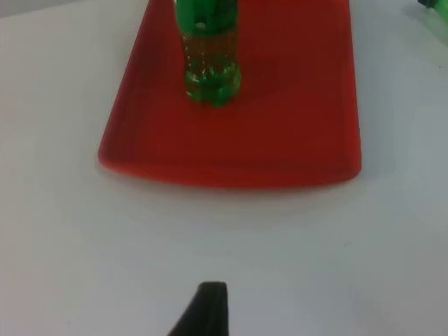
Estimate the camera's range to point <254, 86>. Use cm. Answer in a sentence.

In this image, the depth of point <254, 86> is roughly 59.3 centimeters.

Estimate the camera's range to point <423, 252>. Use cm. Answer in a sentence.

In this image, the depth of point <423, 252> is roughly 45.0 centimeters.

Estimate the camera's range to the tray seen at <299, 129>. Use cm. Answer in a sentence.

In this image, the depth of the tray seen at <299, 129> is roughly 54.8 centimeters.

